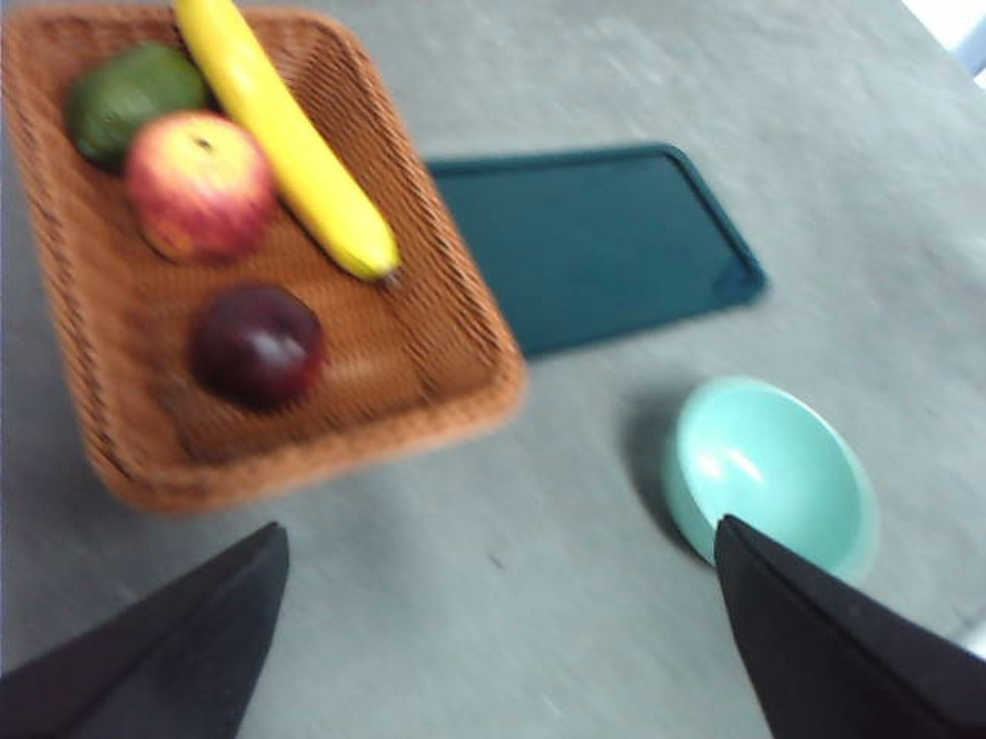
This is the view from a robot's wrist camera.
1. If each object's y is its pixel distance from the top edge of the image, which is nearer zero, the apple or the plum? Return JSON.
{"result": "the apple"}
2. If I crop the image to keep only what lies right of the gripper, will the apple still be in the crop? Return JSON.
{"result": "no"}
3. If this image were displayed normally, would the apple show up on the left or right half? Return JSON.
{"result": "left"}
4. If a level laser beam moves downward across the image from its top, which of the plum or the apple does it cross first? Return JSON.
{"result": "the apple"}
